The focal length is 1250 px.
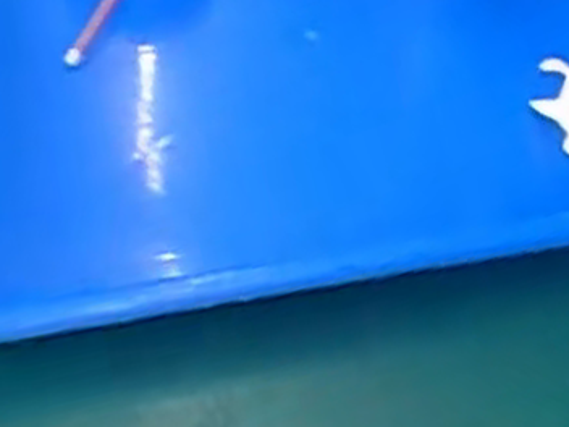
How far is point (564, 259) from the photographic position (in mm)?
394

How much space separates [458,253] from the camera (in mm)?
390

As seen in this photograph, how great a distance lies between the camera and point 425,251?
387mm

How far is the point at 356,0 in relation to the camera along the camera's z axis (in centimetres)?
50.9
